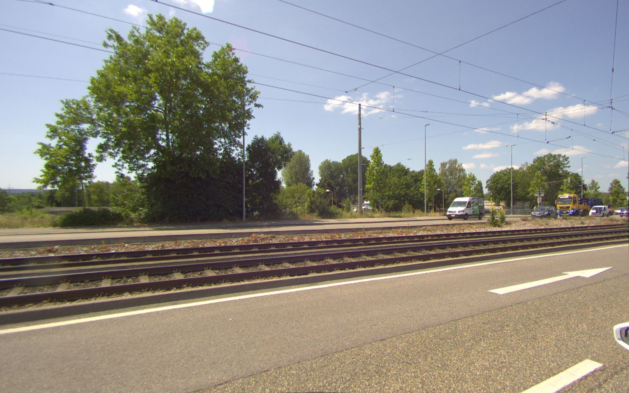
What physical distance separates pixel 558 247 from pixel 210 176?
22.5 meters

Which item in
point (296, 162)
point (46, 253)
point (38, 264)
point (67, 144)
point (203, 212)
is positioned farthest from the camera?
point (296, 162)

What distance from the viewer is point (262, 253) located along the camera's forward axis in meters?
9.07

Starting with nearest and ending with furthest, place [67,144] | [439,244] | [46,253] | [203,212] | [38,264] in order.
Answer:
[38,264]
[46,253]
[439,244]
[67,144]
[203,212]

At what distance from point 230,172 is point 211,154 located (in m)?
2.49

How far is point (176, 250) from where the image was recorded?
1011 cm

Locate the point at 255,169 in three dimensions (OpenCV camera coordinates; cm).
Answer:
(-537, -246, 2830)

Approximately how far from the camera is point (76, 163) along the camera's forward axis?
20074 mm

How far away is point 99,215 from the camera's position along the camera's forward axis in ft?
71.5

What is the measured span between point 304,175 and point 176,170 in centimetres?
1174

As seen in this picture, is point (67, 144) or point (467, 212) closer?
point (67, 144)

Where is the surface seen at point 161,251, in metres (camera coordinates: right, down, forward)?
(-4.76, 1.56, 9.89)

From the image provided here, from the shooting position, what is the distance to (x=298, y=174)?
31044mm

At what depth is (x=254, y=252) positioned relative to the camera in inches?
352

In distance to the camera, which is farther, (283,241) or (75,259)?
(283,241)

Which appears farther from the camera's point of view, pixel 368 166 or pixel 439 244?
pixel 368 166

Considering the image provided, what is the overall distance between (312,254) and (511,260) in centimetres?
512

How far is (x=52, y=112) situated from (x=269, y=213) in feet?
53.9

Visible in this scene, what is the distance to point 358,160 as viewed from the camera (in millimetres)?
36225

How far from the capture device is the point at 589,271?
6890mm

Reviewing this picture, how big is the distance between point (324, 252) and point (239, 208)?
2330 centimetres

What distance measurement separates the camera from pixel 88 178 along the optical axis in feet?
73.6

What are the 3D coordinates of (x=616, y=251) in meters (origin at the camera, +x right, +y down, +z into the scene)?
(9.21, 1.55, 9.94)
